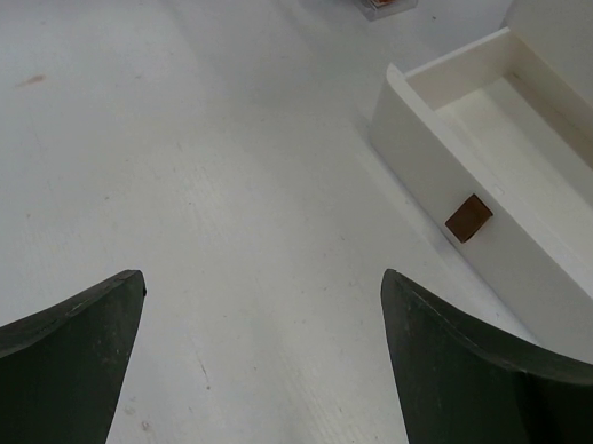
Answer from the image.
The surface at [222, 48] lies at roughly 0.476 meters from the camera.
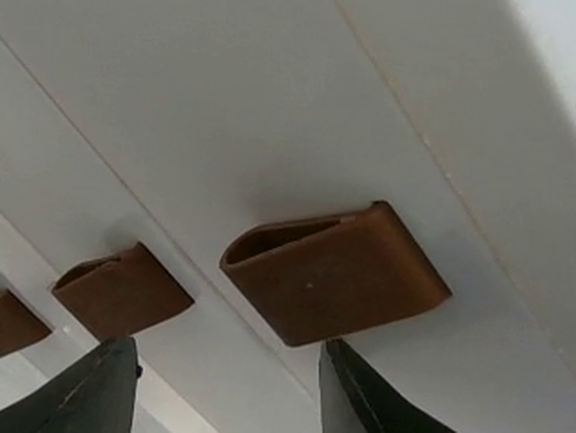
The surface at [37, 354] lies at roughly 0.264 meters from the camera.
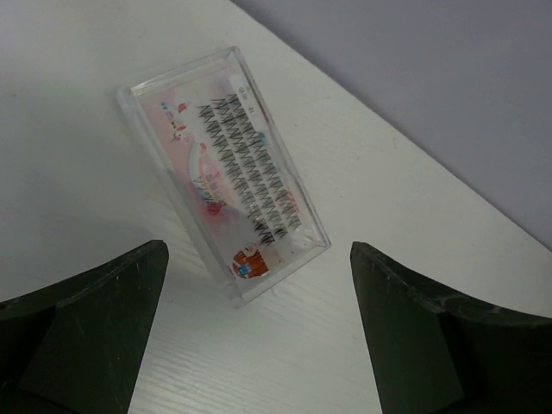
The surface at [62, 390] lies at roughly 0.078 meters from the camera.
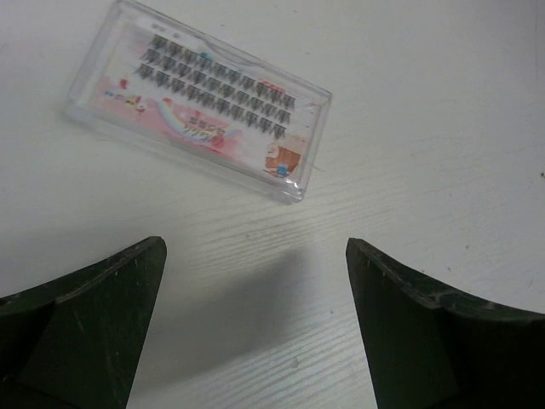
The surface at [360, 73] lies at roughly 0.203 meters from the camera.
